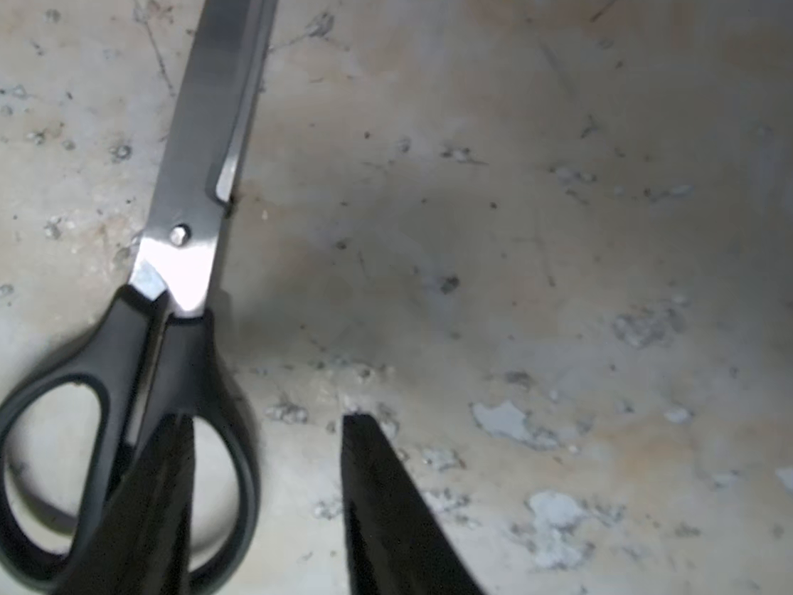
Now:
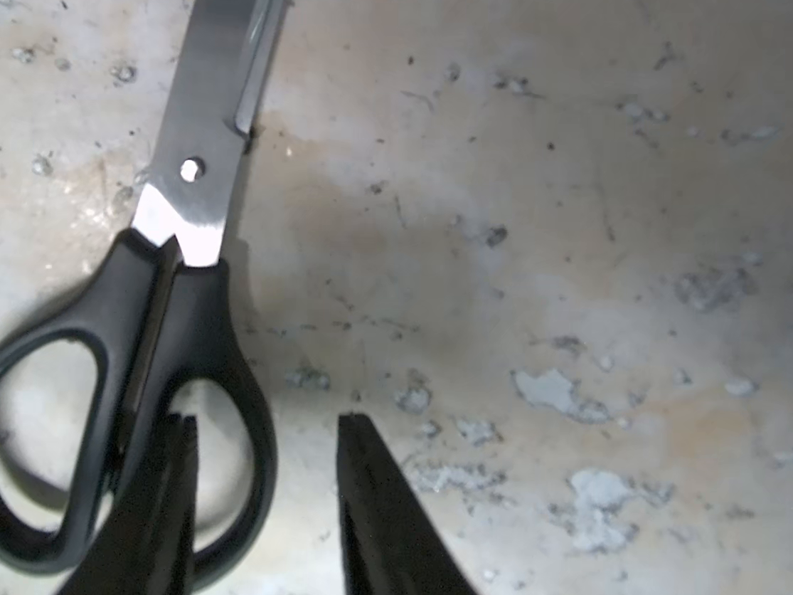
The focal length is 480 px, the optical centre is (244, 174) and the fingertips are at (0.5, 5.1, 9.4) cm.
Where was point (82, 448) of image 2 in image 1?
[88, 478]
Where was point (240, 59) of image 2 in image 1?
[220, 136]
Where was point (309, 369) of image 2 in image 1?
[289, 404]
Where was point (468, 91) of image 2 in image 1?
[418, 160]
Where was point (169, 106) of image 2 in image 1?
[160, 178]
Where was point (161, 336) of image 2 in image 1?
[156, 378]
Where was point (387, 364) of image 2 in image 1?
[357, 399]
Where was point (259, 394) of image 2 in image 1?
[244, 427]
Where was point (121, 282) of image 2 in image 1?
[120, 332]
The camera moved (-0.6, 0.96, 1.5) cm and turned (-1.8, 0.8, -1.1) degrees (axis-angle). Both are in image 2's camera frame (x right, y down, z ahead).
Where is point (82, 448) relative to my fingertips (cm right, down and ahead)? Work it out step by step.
In image 1: (88, 478)
Lens distortion: small
Without the rotation = (88, 478) rotated by (1.8, -0.8, 1.1) degrees = (78, 456)
Shift in y = 456 - 448 = 8 px, too small to triangulate
Depth by eye ≈ 9.8 cm
Right of the camera ≈ -3.3 cm
Down from the camera ≈ 5.3 cm
Offset = (right, down, depth) - fingertips = (-3.3, 5.3, 9.8) - (0.5, 5.1, 9.4) = (-3.8, 0.2, 0.4) cm
If I closed now, would that point be between the fingertips? maybe
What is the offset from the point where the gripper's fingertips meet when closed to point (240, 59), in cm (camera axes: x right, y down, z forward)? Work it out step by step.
In image 1: (220, 136)
Lens distortion: small
Without the rotation = (220, 136) rotated by (1.8, -0.8, 1.1) degrees = (214, 120)
Shift in y = 120 - 59 = 61 px
Pixels from centre = 120 - 174 = -54 px
Depth = (focal length × move down - pixels from centre × move ahead) / shift = (480 × 0.96 - (-54) × 1.5) / 61 = (460.8 - (-81)) / 61 = 541.8 / 61 = 8.9 cm
Right of the camera = (x - centre x) × depth / focal length = (240 - 244) × 8.9 / 480 = -0.1 cm
Down from the camera = (y - centre y) × depth / focal length = (59 - 174) × 8.9 / 480 = -2.1 cm
Offset = (right, down, depth) - fingertips = (-0.1, -2.1, 8.9) - (0.5, 5.1, 9.4) = (-0.6, -7.2, -0.5) cm
If I closed now, would that point be between the fingertips? no
